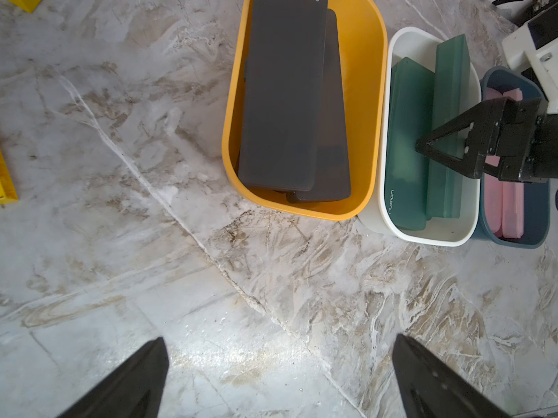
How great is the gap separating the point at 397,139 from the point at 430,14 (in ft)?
0.89

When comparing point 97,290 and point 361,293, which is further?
point 361,293

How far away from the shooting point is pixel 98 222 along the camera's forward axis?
22.2cm

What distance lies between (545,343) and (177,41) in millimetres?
781

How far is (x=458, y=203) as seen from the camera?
0.925 feet

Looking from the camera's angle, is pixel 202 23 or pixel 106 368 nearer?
pixel 106 368

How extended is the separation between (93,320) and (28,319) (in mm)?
48

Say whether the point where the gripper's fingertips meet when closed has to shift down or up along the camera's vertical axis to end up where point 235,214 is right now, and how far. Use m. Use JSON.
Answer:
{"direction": "up", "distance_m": 0.047}

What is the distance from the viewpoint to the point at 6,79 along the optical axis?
20.9cm

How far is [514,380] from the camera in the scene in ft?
1.34

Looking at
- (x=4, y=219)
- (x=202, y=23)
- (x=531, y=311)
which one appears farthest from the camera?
(x=531, y=311)

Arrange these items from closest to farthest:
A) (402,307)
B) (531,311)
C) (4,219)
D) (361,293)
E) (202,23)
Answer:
(4,219), (202,23), (361,293), (402,307), (531,311)

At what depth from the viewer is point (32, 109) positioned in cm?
21.3

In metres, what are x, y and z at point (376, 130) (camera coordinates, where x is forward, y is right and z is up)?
(0.258, 0.106, 0.079)

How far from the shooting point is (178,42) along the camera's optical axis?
260 mm

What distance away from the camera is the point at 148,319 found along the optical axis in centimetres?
22.8

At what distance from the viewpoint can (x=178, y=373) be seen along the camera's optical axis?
233 mm

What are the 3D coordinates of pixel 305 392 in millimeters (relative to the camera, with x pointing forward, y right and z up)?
(274, 31, -206)

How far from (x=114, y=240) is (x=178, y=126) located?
0.12m

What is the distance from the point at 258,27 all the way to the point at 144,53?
0.12 meters

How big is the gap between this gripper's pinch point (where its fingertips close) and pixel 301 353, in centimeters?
21.4

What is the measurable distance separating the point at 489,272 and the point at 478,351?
127 millimetres

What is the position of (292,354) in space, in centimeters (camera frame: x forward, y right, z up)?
(27.2, 1.6, -16.1)

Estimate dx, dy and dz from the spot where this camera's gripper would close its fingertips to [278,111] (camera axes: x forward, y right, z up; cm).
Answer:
(11.6, -0.2, 13.4)

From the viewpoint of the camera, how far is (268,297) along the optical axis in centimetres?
26.9

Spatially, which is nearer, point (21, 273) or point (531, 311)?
point (21, 273)

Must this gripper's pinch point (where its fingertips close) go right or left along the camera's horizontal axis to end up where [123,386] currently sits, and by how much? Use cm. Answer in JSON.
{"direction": "left", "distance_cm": 4.7}
